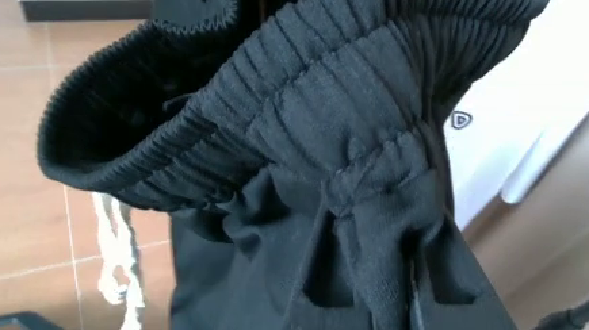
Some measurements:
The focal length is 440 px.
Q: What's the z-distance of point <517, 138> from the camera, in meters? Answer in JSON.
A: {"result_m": 0.763}
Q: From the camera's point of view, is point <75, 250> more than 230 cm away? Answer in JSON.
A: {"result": false}
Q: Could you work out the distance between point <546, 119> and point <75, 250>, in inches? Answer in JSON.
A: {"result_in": 48.5}
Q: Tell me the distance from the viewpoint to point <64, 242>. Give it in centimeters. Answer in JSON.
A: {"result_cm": 128.2}
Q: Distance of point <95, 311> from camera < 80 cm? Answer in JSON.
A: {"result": false}
